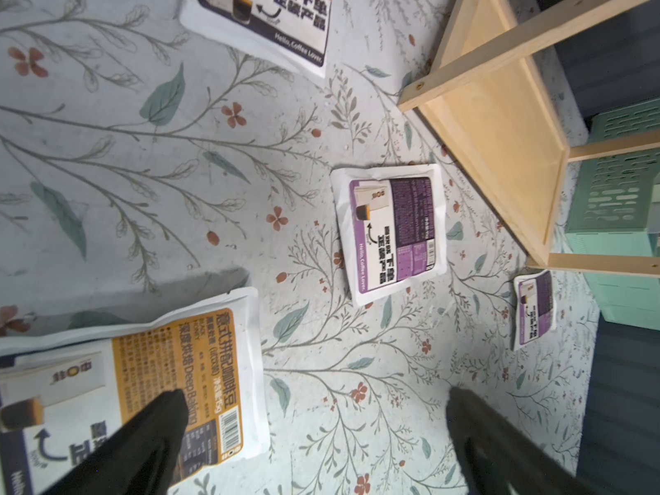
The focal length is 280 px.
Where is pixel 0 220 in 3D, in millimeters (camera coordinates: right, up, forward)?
(-135, 10, 105)

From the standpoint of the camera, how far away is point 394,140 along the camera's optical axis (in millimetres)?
241

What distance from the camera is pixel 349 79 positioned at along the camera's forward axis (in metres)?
0.21

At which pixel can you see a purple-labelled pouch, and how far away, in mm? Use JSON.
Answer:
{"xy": [397, 232], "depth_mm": 229}

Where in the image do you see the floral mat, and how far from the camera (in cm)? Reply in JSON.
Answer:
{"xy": [132, 171], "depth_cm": 13.1}

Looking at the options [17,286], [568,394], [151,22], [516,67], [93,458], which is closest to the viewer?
[93,458]

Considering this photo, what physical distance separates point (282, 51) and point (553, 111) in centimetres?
39.1

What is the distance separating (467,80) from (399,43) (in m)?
0.08

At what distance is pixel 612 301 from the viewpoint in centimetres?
58.1

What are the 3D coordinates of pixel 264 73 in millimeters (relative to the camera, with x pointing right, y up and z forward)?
(-41, 101, 170)

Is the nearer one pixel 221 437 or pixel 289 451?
pixel 221 437

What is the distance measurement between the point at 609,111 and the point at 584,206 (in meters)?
0.20

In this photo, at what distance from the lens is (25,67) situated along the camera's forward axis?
0.354ft

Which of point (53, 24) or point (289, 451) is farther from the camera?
point (289, 451)

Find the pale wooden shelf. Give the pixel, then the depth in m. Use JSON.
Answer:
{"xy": [495, 128], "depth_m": 0.297}

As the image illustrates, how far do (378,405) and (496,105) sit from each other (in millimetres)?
299

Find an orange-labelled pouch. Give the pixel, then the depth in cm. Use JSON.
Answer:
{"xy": [175, 342], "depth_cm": 13.4}

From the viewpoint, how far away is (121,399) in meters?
0.12

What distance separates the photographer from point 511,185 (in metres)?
0.32

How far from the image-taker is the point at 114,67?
0.412 feet

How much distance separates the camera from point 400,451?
0.26m
